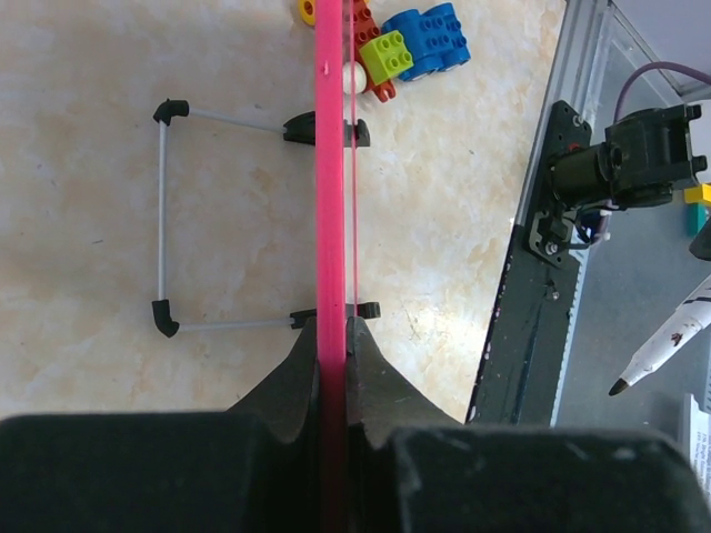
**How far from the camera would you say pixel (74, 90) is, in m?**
0.299 metres

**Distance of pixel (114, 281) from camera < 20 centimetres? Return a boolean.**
false

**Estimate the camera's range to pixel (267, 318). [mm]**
361 millimetres

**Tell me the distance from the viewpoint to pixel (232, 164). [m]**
0.355 metres

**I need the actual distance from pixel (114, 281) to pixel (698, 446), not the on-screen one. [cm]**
74.7 centimetres

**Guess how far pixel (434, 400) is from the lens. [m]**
0.450 metres

